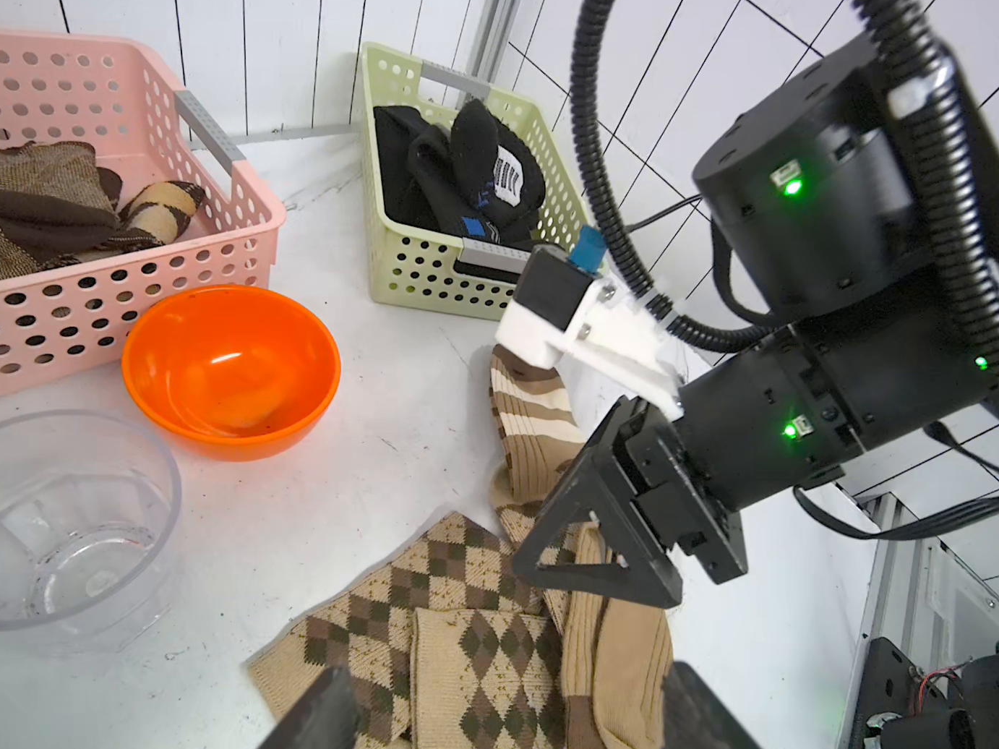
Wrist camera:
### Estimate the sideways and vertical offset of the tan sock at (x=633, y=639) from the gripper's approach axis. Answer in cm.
It's 9.1 cm right and 17.6 cm down.

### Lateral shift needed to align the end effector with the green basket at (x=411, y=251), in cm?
For the green basket at (x=411, y=251): 6.1 cm left.

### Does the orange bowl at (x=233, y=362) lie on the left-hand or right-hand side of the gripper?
Should be left.

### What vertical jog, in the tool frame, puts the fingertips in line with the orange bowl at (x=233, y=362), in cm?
Move the gripper 3.1 cm down.

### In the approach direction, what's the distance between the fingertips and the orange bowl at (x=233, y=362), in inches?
The orange bowl at (x=233, y=362): 9.2 in.

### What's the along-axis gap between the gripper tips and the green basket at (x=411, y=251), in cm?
Approximately 32.9 cm.

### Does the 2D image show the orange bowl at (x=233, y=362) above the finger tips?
Yes.

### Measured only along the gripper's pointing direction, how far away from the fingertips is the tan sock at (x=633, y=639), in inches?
6.0 in forward.

